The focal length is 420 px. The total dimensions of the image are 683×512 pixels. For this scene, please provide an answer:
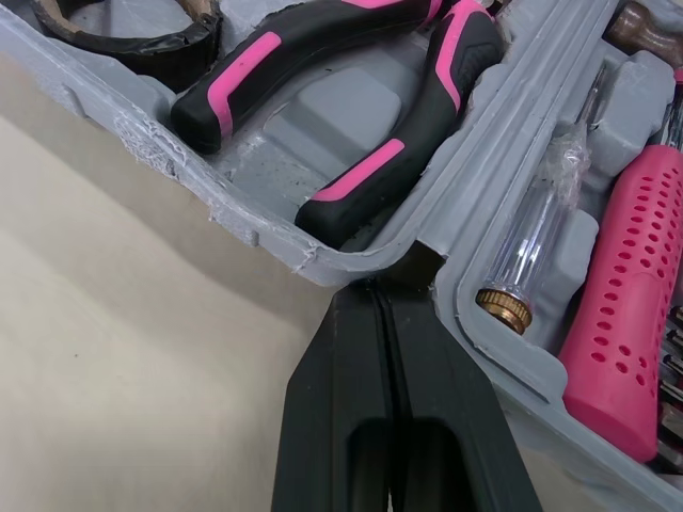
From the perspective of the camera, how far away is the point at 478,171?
0.313ft

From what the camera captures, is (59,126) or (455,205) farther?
(59,126)

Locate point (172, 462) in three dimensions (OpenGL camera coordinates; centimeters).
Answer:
(-3.4, -4.2, -8.7)

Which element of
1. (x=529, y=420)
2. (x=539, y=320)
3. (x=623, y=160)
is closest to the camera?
(x=529, y=420)

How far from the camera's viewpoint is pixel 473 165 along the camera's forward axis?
0.10 m

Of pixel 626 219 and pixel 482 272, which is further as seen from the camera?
pixel 626 219

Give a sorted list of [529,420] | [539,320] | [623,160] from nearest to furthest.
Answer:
[529,420] → [539,320] → [623,160]

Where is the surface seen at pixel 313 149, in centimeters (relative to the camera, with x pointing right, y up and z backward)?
(-0.6, 2.7, -10.6)

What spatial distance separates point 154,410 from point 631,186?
0.14 metres

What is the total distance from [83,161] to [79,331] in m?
0.04

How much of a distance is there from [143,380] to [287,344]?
3.2 cm

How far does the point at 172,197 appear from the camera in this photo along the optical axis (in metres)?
0.11

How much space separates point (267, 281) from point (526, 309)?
0.06 meters

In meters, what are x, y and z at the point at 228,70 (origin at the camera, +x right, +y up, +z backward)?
(-0.023, 0.039, -0.089)

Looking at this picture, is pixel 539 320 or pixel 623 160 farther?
pixel 623 160

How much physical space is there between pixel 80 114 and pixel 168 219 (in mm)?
30

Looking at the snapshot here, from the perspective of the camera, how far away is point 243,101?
0.09 m

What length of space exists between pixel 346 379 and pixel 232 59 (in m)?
0.07

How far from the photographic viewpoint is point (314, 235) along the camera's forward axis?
90 millimetres

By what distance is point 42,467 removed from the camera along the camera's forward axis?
0.08m

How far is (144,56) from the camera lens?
0.296ft

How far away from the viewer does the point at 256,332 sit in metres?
0.10

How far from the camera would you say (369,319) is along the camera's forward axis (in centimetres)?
7.4
